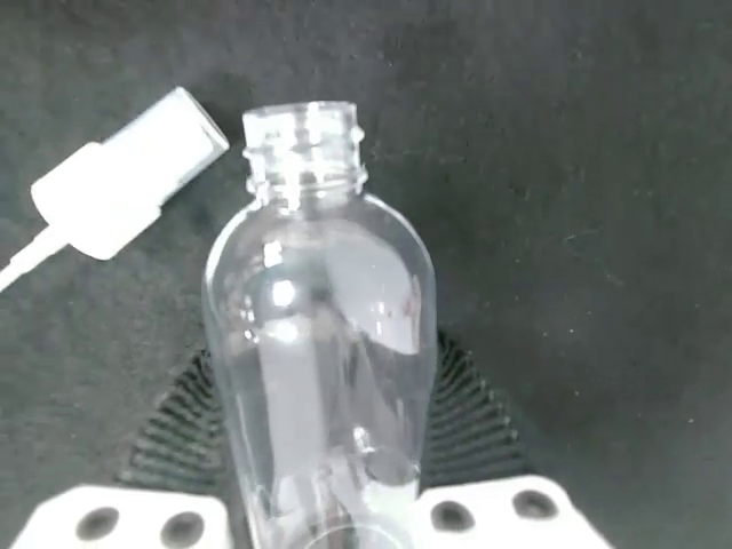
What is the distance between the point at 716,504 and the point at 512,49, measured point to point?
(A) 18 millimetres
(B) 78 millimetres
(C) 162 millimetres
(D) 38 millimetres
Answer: C
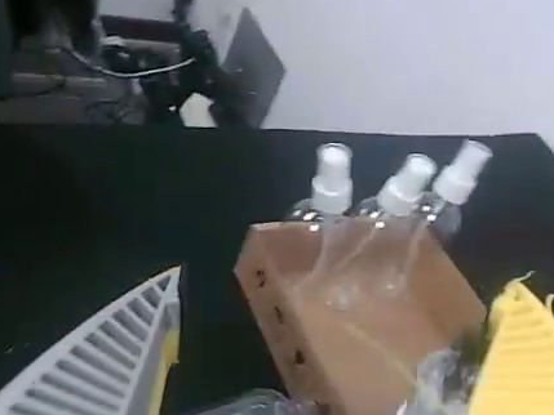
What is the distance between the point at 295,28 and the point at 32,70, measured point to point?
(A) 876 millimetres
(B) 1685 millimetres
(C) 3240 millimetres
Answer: A
